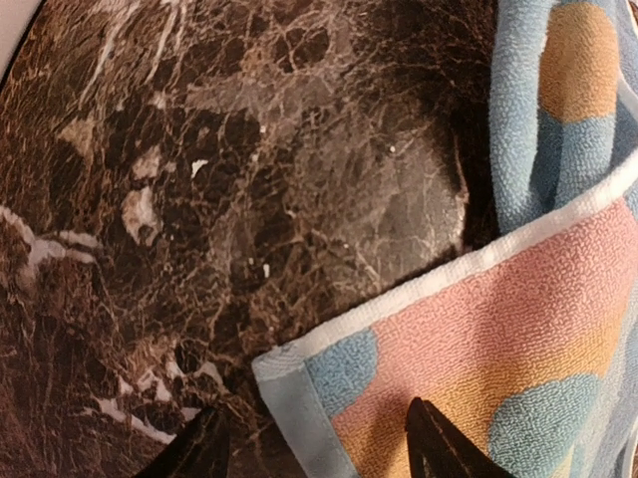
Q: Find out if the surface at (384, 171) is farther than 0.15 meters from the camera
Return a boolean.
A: False
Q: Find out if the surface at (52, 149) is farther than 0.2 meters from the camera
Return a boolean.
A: False
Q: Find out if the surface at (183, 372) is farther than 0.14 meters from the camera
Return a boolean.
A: False
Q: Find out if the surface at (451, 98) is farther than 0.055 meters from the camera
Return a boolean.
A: True
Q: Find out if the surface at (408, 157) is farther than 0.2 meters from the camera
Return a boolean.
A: False
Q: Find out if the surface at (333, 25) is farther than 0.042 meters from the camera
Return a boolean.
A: True
